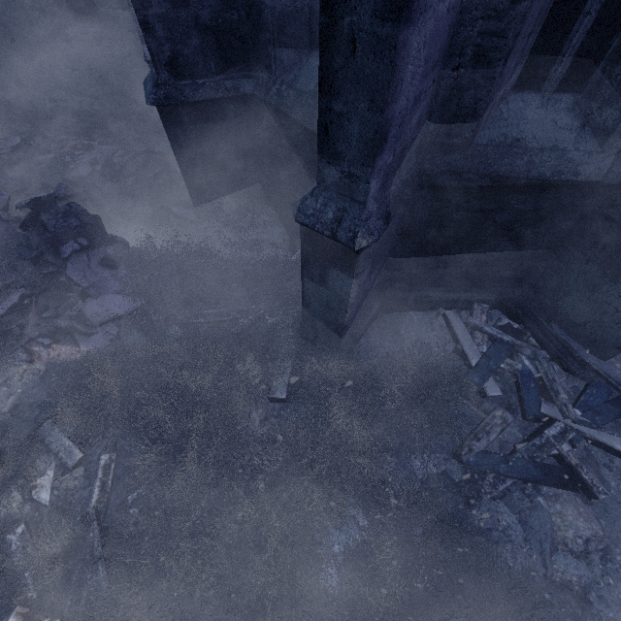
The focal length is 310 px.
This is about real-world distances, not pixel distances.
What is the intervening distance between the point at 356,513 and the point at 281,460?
0.99 m

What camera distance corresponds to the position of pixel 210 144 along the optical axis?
459 centimetres

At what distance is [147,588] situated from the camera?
288 cm

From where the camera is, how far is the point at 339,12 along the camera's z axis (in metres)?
1.67

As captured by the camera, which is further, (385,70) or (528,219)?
(528,219)

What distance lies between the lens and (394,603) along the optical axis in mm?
2826

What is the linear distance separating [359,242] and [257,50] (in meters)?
3.27

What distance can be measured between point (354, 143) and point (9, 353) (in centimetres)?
536

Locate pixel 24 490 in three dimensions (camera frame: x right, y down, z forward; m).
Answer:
(-3.22, 2.03, 3.50)

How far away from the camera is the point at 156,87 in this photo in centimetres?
391

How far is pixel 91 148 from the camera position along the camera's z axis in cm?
743

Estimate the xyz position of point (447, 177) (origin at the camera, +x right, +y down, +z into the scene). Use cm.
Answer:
(133, -129, 300)

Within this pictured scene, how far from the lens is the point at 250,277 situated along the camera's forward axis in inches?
193

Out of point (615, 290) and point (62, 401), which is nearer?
point (615, 290)

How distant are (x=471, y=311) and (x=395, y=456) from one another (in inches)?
102

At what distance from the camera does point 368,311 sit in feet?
15.0

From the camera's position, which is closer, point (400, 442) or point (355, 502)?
point (355, 502)

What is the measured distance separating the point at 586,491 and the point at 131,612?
4809mm

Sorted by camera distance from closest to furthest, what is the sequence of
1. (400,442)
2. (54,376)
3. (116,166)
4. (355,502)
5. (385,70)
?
(385,70), (355,502), (400,442), (54,376), (116,166)

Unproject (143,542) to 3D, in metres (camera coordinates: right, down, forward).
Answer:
(-1.55, 2.15, 2.88)

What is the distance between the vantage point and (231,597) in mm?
2855

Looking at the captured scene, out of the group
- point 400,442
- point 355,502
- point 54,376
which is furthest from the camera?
point 54,376

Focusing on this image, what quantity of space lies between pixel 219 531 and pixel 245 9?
5.68 metres
